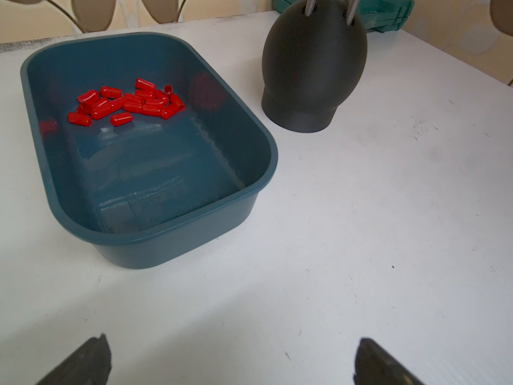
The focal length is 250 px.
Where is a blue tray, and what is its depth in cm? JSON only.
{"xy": [150, 185], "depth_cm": 24.8}
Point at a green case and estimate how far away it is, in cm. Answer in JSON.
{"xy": [387, 5], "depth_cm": 51.3}
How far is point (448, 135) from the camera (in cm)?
35.3
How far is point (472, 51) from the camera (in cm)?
54.1
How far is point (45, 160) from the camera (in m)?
0.17
